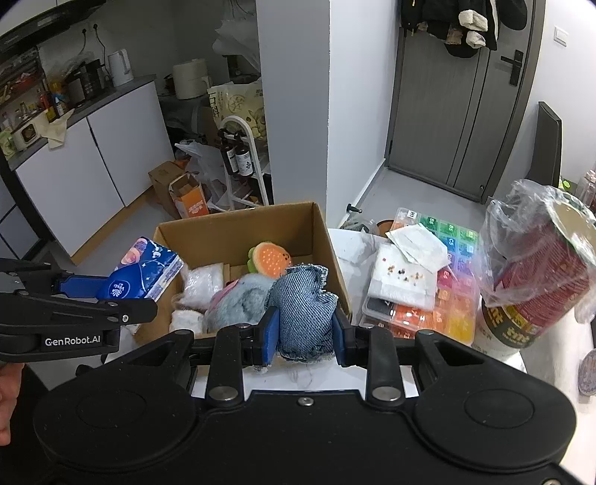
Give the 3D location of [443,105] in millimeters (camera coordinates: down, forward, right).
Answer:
(-830, 1338, 811)

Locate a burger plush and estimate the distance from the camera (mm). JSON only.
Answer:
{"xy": [268, 257], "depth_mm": 337}

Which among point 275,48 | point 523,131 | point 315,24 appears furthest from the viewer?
point 523,131

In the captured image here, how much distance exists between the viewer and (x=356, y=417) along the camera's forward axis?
50mm

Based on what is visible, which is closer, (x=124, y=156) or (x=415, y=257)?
(x=415, y=257)

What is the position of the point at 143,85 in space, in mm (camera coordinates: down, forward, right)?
(-949, 1235, -961)

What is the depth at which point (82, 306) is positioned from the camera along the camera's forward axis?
0.113m

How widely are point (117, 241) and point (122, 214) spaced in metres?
0.189

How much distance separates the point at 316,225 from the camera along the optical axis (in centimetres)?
33.4

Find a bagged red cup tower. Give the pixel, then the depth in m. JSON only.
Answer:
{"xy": [536, 276], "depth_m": 0.172}

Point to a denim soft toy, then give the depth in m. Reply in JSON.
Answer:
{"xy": [304, 306], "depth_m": 0.139}

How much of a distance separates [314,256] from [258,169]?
2.648 feet

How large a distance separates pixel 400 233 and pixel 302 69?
656 millimetres

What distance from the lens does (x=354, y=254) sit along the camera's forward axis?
40.9 centimetres

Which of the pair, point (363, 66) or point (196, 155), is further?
point (196, 155)

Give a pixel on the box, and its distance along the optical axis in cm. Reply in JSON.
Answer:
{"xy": [238, 228], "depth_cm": 33.5}

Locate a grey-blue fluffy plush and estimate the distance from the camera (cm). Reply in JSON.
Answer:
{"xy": [240, 299], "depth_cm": 26.2}

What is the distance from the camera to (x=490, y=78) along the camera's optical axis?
1.056 m

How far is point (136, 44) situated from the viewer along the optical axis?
1332mm

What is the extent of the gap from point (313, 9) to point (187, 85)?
1240 millimetres

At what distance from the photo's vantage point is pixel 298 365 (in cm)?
29.7

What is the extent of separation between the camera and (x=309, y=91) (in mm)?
768
